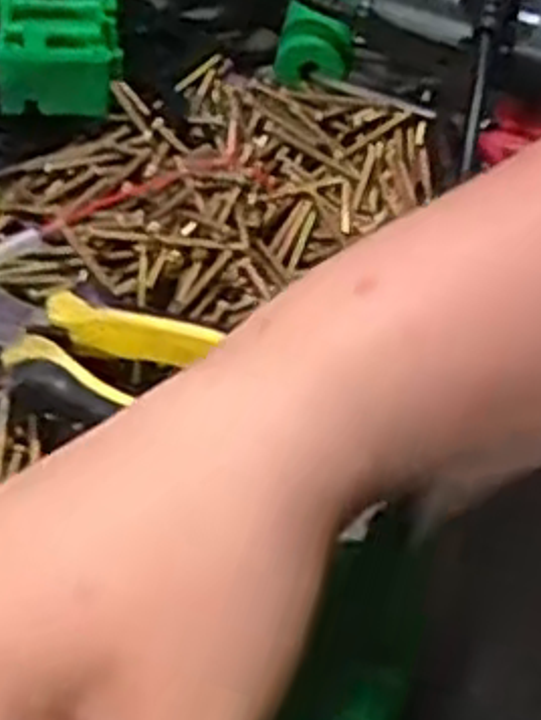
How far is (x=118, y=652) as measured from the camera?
0.173 meters

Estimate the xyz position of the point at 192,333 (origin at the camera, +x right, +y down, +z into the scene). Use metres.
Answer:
(-0.025, -0.008, 0.356)

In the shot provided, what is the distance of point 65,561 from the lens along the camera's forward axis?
0.175m

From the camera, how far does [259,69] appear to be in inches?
21.45

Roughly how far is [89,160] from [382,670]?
0.263 meters

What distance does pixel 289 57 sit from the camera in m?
0.515

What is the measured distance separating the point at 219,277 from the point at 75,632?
0.770 feet

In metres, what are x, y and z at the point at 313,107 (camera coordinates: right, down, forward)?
(0.019, -0.111, 0.503)

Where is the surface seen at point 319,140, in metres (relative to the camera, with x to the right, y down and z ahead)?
(0.021, -0.093, 0.481)

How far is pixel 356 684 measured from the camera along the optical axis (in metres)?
0.246

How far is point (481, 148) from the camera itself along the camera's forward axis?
48.3cm

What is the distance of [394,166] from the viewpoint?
0.467 m

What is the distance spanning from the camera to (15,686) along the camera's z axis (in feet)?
0.558

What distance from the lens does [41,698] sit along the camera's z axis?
0.171 meters
